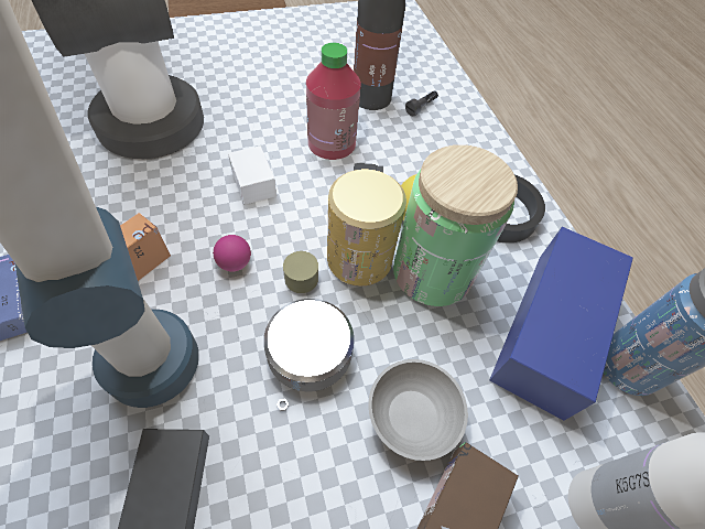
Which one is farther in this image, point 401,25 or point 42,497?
point 401,25

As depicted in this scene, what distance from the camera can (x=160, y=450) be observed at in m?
0.37

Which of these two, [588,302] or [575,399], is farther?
[588,302]

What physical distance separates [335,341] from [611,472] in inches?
9.50

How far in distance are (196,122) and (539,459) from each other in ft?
1.81

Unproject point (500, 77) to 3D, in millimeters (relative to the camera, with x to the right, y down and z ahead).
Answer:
(774, -976, 2347)

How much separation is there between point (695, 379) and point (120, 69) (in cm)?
180.0

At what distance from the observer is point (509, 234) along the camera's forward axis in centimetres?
52.5

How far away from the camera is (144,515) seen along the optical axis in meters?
0.34

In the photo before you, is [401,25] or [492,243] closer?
[492,243]

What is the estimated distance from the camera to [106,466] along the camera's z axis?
0.38m

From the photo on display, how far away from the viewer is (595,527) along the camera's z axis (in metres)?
0.36

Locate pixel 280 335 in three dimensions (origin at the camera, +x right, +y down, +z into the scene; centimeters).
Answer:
(-6.7, 6.6, 41.8)

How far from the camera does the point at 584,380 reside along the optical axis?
0.39m

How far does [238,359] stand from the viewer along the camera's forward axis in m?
0.44

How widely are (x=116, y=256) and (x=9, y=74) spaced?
13.4cm

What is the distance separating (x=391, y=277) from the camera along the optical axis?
0.50 meters
